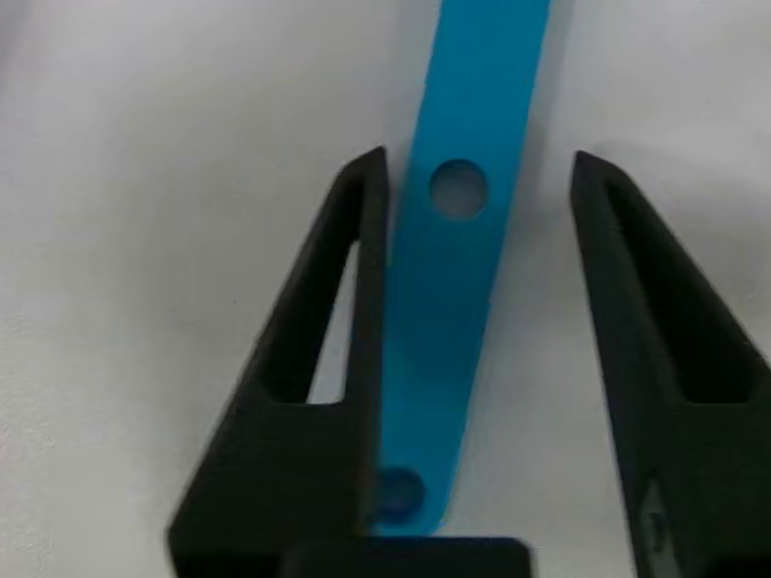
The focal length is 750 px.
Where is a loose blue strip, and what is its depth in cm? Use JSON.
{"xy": [487, 55], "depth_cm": 11.4}
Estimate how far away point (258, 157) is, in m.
0.11
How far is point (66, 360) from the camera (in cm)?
10.9
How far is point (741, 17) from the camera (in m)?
0.12
